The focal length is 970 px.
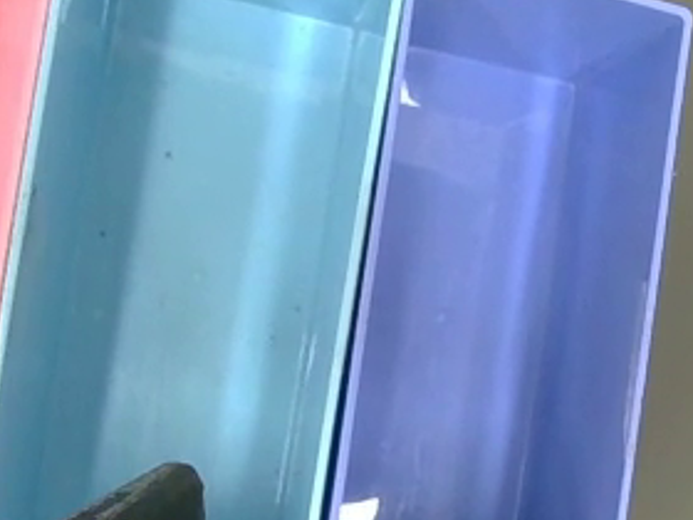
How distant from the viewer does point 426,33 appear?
0.293 m

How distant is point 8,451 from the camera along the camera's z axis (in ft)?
0.767

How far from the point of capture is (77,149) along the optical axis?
268 mm

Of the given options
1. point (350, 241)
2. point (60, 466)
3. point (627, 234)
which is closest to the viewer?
point (350, 241)

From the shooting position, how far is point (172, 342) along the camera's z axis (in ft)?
0.947

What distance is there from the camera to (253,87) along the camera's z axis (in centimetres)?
29.7

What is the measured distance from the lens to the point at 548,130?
311mm

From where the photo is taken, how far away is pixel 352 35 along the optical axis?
0.301 m

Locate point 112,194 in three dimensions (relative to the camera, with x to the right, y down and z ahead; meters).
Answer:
(-0.065, -0.018, 0.289)

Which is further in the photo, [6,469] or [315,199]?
[315,199]

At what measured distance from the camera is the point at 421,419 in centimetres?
29.7

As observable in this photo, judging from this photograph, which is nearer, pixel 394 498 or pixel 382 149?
pixel 382 149

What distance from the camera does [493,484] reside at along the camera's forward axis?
0.297m

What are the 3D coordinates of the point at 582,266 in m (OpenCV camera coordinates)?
(0.070, 0.002, 0.282)

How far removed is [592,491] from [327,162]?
0.409 ft

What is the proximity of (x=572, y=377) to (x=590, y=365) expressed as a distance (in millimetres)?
12

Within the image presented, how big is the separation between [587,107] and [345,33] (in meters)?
0.077

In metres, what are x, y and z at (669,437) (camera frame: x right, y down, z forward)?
(0.107, 0.059, 0.309)

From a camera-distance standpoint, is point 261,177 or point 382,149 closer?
point 382,149

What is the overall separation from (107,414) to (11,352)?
0.066 metres

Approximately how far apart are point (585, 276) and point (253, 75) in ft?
0.373

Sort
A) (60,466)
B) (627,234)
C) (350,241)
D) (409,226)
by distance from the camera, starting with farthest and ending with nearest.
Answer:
(409,226) > (60,466) > (627,234) > (350,241)

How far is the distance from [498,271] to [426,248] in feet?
0.079
